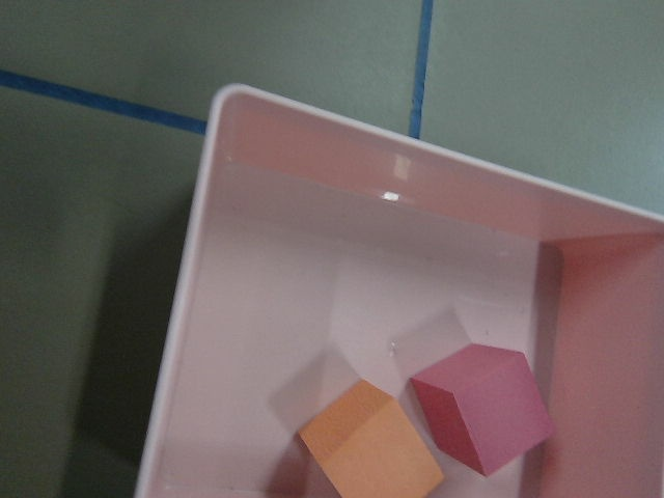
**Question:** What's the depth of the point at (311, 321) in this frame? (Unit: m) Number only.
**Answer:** 0.354

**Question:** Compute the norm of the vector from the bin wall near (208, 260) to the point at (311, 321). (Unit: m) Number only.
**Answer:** 0.086

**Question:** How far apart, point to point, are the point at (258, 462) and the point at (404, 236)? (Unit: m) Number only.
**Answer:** 0.197

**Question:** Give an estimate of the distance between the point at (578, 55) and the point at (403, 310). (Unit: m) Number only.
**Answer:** 0.302

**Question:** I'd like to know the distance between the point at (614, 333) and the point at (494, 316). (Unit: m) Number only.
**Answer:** 0.088

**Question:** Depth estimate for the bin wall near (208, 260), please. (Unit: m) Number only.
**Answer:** 0.334

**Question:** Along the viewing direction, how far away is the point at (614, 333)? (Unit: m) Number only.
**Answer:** 0.367

